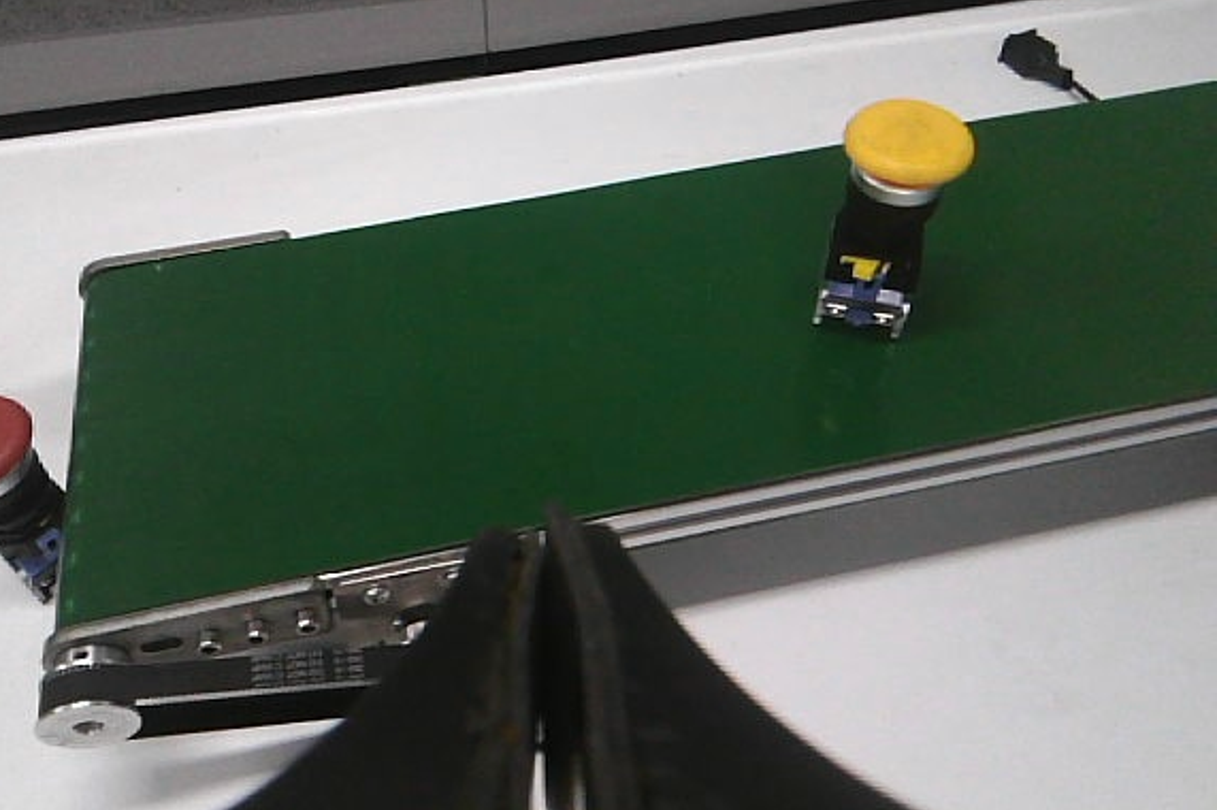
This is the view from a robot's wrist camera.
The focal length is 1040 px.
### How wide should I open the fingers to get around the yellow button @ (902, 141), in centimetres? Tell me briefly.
Looks like 3.6 cm.

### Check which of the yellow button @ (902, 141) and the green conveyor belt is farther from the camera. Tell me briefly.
The green conveyor belt is the more distant one.

